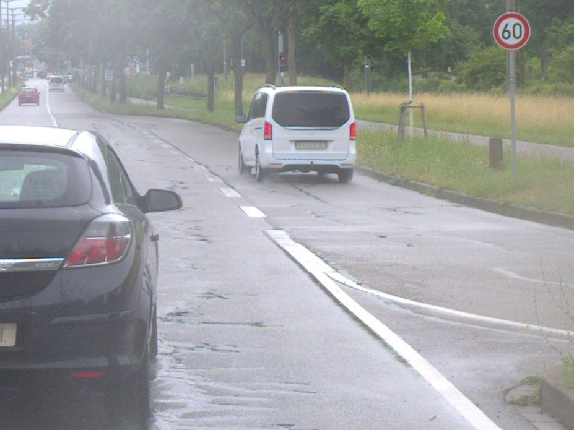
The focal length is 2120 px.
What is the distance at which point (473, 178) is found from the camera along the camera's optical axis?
121 ft

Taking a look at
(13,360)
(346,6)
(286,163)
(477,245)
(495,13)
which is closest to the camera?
(13,360)

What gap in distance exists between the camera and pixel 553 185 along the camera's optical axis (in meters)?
32.4

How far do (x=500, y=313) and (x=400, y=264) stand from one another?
16.5 ft

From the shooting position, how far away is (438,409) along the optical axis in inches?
425

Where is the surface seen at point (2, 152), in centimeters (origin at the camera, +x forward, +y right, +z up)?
(910, -123, 27)

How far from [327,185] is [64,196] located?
28.9 meters

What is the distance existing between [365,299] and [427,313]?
1129 mm

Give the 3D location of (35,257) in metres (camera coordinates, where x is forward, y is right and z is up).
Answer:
(8.83, -1.05, -0.18)

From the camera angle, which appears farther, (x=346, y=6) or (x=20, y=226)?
(x=346, y=6)

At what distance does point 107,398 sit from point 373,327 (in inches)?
231

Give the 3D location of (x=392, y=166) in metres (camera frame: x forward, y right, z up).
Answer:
(44.80, 2.21, 1.02)

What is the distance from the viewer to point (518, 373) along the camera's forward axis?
1223 cm

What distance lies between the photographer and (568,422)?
10500 millimetres

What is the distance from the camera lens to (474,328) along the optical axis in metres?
14.7

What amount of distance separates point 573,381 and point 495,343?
2.79 m

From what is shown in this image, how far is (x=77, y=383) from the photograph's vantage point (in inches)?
349

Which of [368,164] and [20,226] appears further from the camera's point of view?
[368,164]

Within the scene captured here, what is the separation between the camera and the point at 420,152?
4358 cm

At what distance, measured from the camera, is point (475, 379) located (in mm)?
11959

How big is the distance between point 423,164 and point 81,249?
111 ft

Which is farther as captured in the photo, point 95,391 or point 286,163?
point 286,163

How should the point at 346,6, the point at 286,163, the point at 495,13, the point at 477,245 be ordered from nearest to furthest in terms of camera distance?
the point at 477,245 < the point at 495,13 < the point at 286,163 < the point at 346,6
